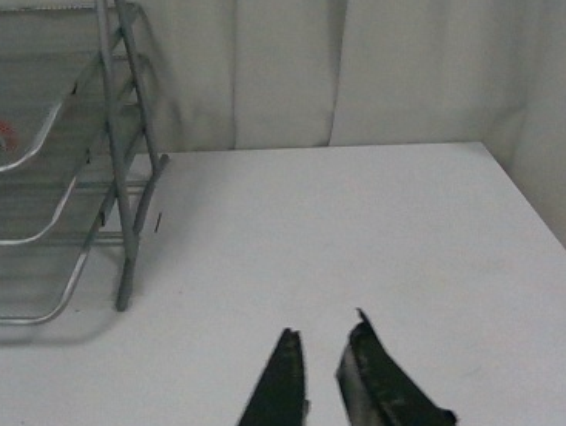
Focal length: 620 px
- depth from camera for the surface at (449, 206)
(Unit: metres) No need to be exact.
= 0.64
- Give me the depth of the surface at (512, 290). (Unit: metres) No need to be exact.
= 0.52
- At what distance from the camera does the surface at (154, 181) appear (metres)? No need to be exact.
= 0.65
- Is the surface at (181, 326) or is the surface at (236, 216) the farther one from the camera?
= surface at (236, 216)
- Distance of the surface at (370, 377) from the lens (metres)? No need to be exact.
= 0.09
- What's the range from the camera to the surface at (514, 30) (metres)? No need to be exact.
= 0.68
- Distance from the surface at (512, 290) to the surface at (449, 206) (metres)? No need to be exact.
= 0.13
